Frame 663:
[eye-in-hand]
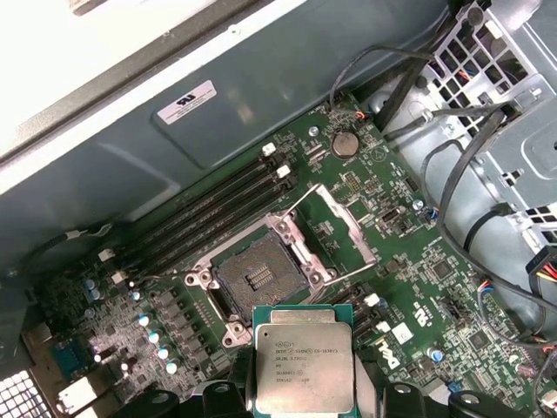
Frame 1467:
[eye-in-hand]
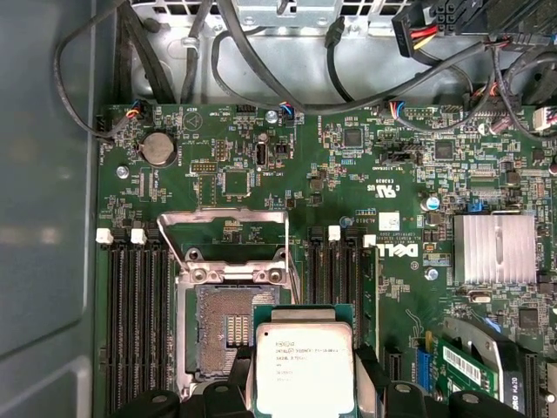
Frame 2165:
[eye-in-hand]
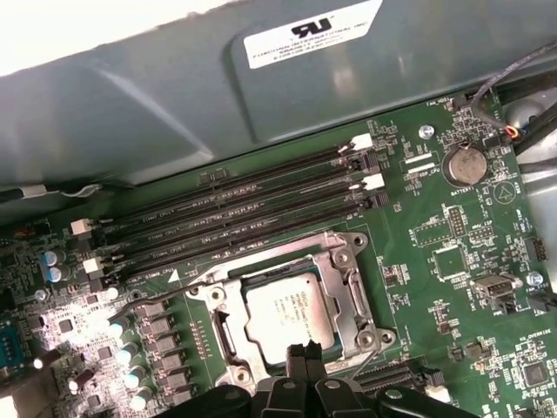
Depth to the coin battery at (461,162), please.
Somewhere near 181 millimeters.
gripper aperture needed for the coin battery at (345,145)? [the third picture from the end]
Close to 22 millimeters.
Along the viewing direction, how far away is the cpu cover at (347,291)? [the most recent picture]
It's about 182 millimeters away.
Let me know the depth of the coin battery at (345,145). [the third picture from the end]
271 millimeters.
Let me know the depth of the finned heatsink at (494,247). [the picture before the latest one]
The depth is 203 millimeters.
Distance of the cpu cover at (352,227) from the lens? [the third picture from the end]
Roughly 268 millimeters.
